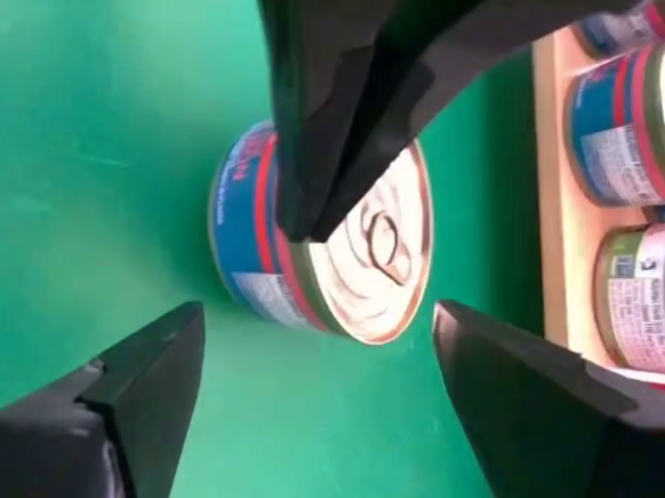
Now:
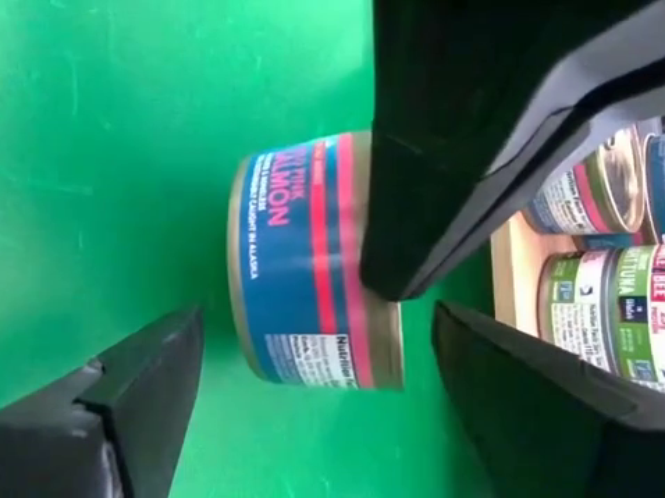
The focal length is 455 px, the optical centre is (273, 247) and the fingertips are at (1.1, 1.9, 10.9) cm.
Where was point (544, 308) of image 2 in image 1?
[601, 283]
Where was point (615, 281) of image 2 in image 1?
out of view
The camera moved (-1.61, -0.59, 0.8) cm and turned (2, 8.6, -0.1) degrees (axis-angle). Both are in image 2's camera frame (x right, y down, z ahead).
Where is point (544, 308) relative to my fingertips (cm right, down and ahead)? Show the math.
Same point in image 1: (601, 283)
Lens distortion: small
With the camera's turn undone = (601, 283) rotated by (-2, -8.6, 0.1) degrees = (507, 296)
Shift in x = 507 − 544 = -37 px
Pixels from centre = 507 − 273 = 234 px
Depth = (focal length × move right − pixels from centre × move ahead) / shift = (455 × (-1.61) − 234 × 0.8) / (-37) = (-732.55 − 187.2) / (-37) = -919.75 / (-37) = 24.9 cm
Right of the camera ≈ 15.0 cm
Down from the camera ≈ 3.4 cm
Offset = (right, down, depth) − fingertips = (15.0, 3.4, 24.9) − (1.1, 1.9, 10.9) = (13.9, 1.5, 14.0) cm
If I closed now, would that point be between the fingertips? no
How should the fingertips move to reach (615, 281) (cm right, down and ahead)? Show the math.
Same point in image 1: out of view, so can't triangulate
Estimated depth ≈ 23.3 cm
Right of the camera ≈ 17.8 cm
Down from the camera ≈ 1.8 cm
Offset = (right, down, depth) − fingertips = (17.8, 1.8, 23.3) − (1.1, 1.9, 10.9) = (16.7, -0.1, 12.4) cm
If I closed now, would that point be between the fingertips? no
